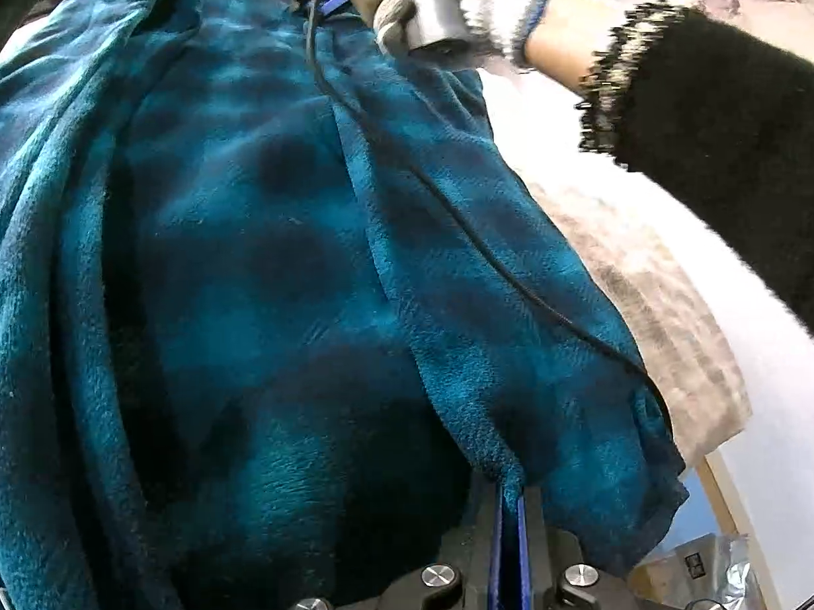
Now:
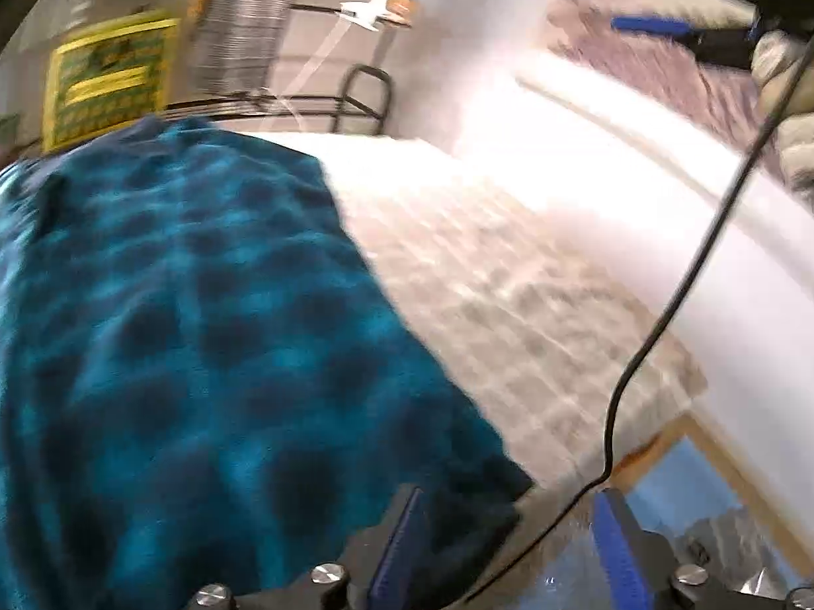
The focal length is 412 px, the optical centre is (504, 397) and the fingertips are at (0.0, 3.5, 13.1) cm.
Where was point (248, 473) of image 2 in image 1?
[461, 395]
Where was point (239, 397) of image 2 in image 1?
[433, 289]
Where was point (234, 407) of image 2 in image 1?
[428, 301]
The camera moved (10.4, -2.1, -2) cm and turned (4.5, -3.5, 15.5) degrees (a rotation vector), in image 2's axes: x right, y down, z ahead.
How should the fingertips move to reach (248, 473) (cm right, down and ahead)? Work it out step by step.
Match in image 1: (461, 395)
Lens distortion: too large to triangulate
Estimated depth ≈ 14.6 cm
Right of the camera ≈ -10.7 cm
Down from the camera ≈ 3.2 cm
Offset = (right, down, depth) - fingertips = (-10.7, 3.2, 14.6) - (0.0, 3.5, 13.1) = (-10.7, -0.3, 1.5) cm
If I closed now, would that point be between the fingertips? no
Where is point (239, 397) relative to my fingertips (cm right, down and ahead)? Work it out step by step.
Match in image 1: (433, 289)
Lens distortion: too large to triangulate
Estimated depth ≈ 16.9 cm
Right of the camera ≈ -12.9 cm
Down from the camera ≈ 0.0 cm
Offset = (right, down, depth) - fingertips = (-12.9, 0.0, 16.9) - (0.0, 3.5, 13.1) = (-12.9, -3.5, 3.8) cm
If I closed now, would that point be between the fingertips? no
